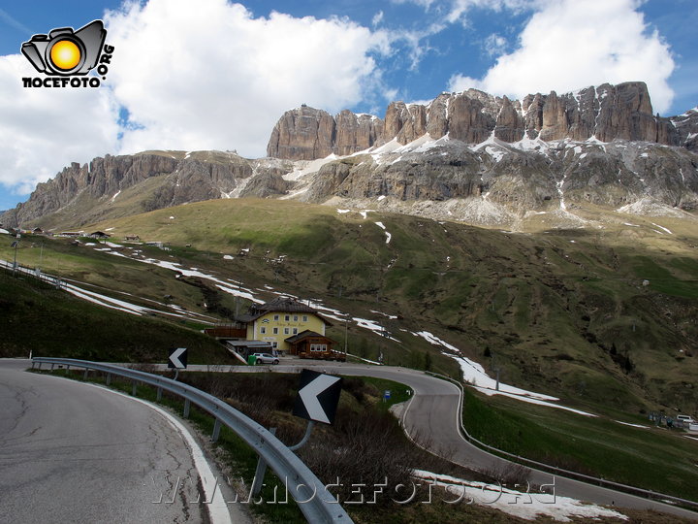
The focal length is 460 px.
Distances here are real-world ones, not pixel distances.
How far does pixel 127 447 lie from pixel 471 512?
6924 millimetres

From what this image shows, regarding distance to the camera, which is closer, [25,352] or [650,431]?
[25,352]

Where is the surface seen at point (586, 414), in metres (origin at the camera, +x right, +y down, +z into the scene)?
(35.86, 23.01, 68.88)

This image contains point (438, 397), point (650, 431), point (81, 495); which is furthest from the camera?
point (650, 431)

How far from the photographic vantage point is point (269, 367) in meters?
41.8

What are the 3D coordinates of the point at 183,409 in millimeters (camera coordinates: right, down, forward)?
(-5540, 4955, 15320)

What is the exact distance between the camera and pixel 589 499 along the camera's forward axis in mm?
21953

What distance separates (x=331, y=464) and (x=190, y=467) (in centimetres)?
267

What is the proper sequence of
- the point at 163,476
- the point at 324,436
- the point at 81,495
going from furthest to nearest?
the point at 324,436, the point at 163,476, the point at 81,495

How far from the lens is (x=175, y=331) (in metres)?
43.5

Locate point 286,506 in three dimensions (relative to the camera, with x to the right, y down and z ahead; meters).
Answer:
(-0.90, 3.52, 6.60)

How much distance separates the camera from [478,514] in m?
8.65

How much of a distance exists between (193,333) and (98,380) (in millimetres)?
23406

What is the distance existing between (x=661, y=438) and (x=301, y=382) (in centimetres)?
7121

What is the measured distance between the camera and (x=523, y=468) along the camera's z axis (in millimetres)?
22266

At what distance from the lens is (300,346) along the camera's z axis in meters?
73.8

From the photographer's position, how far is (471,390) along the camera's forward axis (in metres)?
61.9

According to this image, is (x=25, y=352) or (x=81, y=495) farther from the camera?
(x=25, y=352)

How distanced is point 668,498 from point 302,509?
95.1 feet

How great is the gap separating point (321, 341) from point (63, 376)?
51.7m

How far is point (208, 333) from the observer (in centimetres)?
6581

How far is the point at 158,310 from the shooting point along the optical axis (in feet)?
252

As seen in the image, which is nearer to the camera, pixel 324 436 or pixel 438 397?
pixel 324 436
